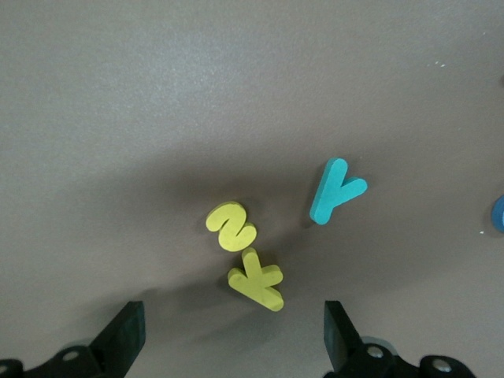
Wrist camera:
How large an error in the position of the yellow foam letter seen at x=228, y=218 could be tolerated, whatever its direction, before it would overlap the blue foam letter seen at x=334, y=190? 0.029 meters.
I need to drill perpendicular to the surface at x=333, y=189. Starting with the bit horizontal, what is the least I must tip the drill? 87 deg.
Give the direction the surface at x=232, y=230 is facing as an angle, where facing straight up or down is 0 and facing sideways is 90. 3 deg.
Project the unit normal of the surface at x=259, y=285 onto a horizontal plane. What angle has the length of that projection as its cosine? 88 deg.
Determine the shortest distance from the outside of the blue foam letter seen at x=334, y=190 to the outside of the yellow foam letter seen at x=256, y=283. 0.031 meters.
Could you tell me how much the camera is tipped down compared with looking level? 78 deg.
